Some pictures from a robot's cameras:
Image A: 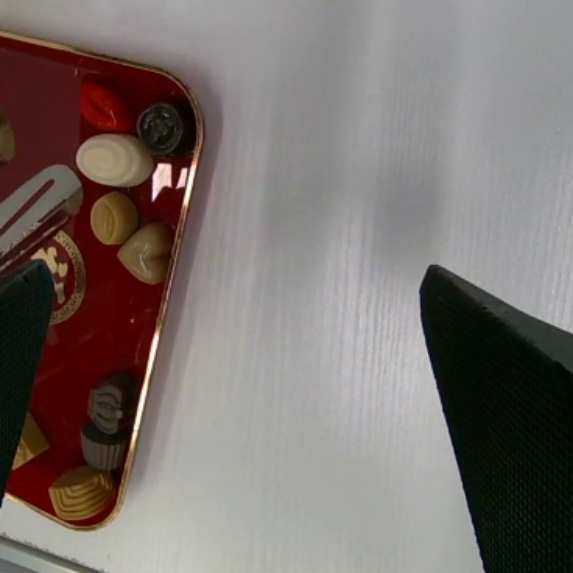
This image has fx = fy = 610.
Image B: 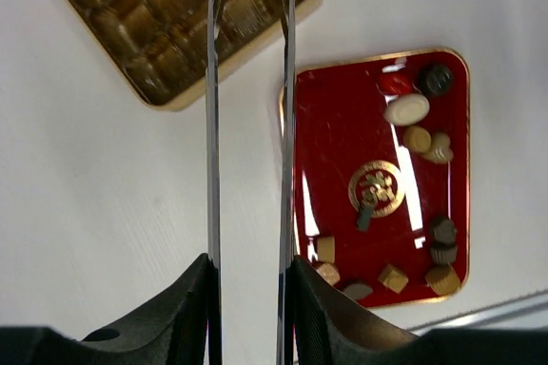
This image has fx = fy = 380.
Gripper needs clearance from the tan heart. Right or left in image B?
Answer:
left
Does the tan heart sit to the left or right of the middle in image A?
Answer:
left
